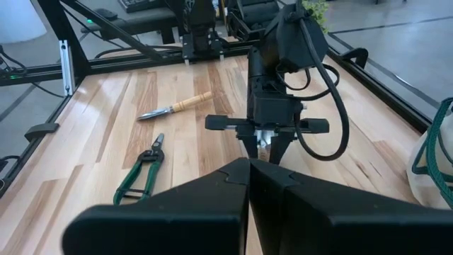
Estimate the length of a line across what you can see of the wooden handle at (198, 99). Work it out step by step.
Actual size: about 9.4 cm
Edge pixels: (173, 108), (212, 94)
Size in pixels = sqrt((212 - 173)^2 + (108 - 94)^2) = 41 px
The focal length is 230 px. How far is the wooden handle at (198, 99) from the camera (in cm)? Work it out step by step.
Depth = focal length * actual size / size in pixels = 230 * 9.4 / 41 = 52.7 cm
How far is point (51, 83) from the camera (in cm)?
66.4
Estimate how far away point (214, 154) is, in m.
0.41
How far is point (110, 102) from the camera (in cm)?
56.3
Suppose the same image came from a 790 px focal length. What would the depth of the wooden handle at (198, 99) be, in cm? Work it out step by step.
Depth = focal length * actual size / size in pixels = 790 * 9.4 / 41 = 181.1 cm
